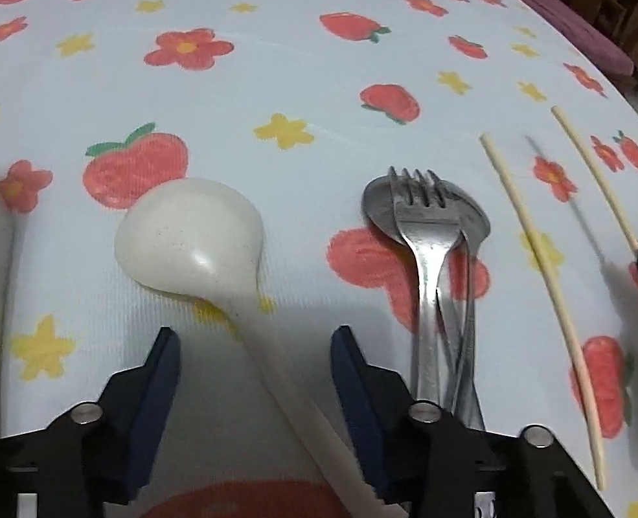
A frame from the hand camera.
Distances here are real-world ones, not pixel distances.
From the point at 193,476, how far is the point at 164,371?
=> 1.5 inches
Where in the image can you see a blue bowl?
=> No blue bowl in view
Give the pixel coordinates of a ladle.
=> 193,244
Which is the far one, the point at 224,93 or the point at 418,426?
=> The point at 224,93
